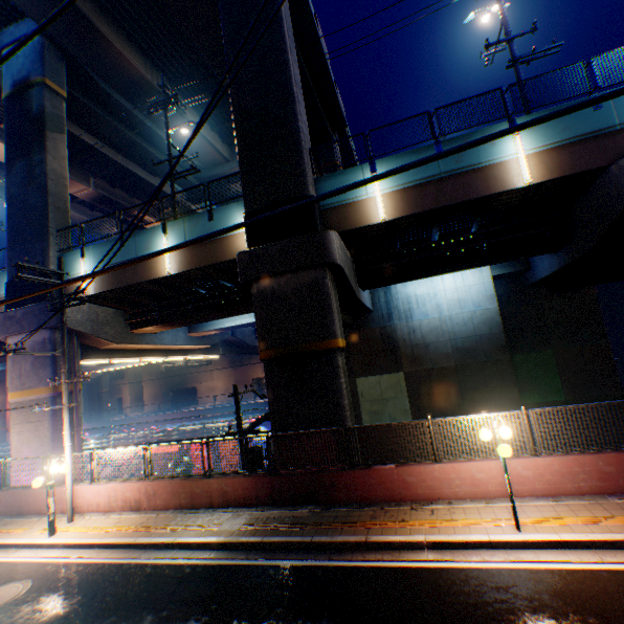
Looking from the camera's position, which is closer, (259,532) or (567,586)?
(567,586)

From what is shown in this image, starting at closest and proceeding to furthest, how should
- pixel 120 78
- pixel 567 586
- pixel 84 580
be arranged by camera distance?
pixel 567 586 → pixel 84 580 → pixel 120 78

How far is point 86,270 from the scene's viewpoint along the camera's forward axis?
17161 millimetres

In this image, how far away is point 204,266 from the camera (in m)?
15.2

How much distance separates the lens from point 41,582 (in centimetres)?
878

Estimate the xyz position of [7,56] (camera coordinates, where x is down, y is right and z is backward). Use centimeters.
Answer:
(-220, -261, -293)

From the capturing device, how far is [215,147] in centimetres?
2976

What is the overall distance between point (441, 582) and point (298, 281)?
31.7 feet

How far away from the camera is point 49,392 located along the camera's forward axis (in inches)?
635

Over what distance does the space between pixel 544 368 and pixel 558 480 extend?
14.2 meters

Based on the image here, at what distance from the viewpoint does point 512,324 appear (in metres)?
21.1

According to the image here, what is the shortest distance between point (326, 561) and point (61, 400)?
15.2m

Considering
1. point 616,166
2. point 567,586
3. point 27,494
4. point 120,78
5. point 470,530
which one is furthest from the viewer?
point 120,78

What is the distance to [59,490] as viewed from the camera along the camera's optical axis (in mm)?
13323

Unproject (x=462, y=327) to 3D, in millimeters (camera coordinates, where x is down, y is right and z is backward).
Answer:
(910, 9006, -19925)

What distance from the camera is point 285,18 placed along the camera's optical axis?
14.7 metres

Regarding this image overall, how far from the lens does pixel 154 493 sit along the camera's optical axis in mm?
12063

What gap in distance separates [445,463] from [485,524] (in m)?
1.77

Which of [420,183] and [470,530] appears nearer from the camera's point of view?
[470,530]

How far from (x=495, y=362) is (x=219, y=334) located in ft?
70.2

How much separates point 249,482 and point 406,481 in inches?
199

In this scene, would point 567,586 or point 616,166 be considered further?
point 616,166

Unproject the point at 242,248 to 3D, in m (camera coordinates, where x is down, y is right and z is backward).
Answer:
(-2.77, -3.04, -14.72)
